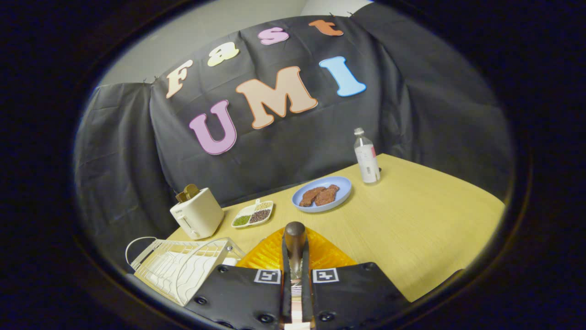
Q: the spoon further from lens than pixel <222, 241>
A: not in the image
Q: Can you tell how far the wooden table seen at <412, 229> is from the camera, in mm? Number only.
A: 201
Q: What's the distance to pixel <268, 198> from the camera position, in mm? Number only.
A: 611
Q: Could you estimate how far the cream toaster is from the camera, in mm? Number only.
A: 408
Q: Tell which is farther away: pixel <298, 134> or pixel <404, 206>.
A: pixel <298, 134>
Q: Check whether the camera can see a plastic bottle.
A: yes
